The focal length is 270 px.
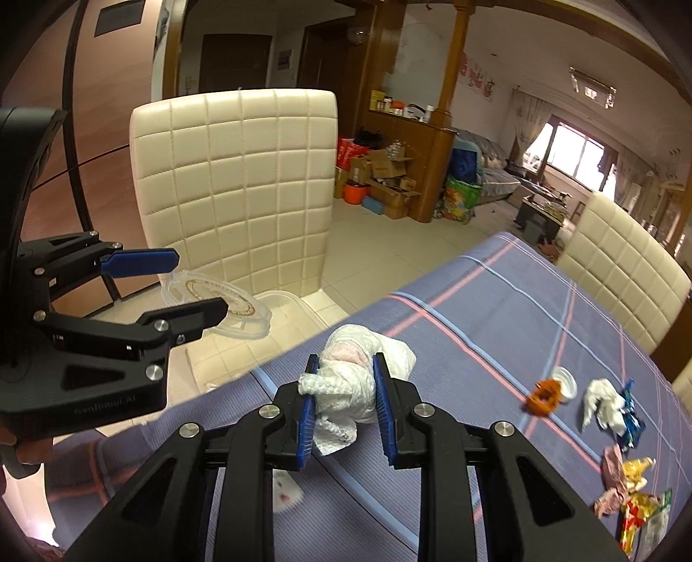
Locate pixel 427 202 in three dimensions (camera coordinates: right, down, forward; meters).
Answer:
(0.711, -0.797, 2.139)

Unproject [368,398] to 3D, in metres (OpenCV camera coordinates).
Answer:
(0.009, 0.043, 0.104)

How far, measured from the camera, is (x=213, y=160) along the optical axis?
0.36 meters

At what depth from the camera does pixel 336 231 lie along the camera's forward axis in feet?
6.17

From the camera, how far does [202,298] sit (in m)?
0.16

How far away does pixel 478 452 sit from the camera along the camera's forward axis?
0.06m

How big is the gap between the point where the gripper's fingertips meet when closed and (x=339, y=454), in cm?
7.2

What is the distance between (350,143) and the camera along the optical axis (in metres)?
2.06

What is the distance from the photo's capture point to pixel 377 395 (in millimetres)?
101

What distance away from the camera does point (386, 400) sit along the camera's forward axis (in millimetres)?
87

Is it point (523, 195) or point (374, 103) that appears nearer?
point (374, 103)

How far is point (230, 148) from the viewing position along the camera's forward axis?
0.37 meters

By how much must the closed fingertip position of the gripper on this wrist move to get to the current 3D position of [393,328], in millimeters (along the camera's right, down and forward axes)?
(43, -5, 111)

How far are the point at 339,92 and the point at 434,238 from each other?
1.80 m

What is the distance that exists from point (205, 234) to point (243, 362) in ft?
0.90

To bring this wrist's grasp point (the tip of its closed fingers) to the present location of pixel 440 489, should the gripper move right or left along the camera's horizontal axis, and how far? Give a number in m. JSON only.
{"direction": "right", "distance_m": 0.021}

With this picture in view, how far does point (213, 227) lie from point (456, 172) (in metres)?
2.51

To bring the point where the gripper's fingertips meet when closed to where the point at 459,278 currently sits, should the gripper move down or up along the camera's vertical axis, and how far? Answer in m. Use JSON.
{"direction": "up", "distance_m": 0.057}

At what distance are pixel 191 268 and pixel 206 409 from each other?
1.161 ft

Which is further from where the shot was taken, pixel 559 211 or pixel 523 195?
pixel 523 195

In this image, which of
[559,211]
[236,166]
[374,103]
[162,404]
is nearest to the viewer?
[162,404]

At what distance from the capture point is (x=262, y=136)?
15.28 inches

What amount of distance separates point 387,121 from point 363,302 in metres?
1.73

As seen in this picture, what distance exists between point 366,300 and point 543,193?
4.30 meters

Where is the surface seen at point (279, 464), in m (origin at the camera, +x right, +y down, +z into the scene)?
(-0.019, 0.050, 0.064)

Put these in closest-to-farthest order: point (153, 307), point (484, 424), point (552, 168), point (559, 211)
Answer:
point (484, 424), point (153, 307), point (559, 211), point (552, 168)
